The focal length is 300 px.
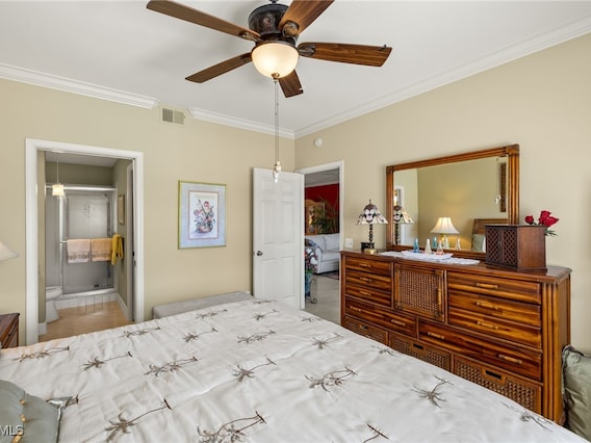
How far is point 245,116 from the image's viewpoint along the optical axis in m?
3.66

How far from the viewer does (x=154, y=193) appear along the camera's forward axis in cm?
317

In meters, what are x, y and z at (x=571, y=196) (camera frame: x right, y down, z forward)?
(1.83, -0.17, 2.03)

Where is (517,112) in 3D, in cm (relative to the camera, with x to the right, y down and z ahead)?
(164, -80, 225)

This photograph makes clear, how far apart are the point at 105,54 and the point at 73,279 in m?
4.21

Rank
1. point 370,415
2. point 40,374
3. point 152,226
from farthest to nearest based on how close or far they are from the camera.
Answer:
point 152,226 > point 40,374 > point 370,415

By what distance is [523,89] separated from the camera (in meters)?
2.22

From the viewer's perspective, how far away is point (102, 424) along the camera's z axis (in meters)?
0.97

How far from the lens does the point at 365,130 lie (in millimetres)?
3333

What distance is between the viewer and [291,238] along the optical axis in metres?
4.16

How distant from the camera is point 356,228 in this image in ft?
11.5

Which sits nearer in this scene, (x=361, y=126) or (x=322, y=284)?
(x=361, y=126)

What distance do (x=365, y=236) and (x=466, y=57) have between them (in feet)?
6.08

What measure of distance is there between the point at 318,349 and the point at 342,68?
7.09ft

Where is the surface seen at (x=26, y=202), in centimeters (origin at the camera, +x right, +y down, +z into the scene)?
(-234, -17, 249)

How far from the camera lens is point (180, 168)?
132 inches

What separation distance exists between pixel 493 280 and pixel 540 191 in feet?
2.49

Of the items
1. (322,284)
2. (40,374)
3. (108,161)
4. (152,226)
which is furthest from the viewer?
(322,284)

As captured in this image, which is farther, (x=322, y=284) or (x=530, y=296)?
(x=322, y=284)

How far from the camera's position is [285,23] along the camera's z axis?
4.80 ft

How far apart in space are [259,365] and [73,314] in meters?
4.23

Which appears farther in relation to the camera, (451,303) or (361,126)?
(361,126)

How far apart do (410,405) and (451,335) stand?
1.34 metres
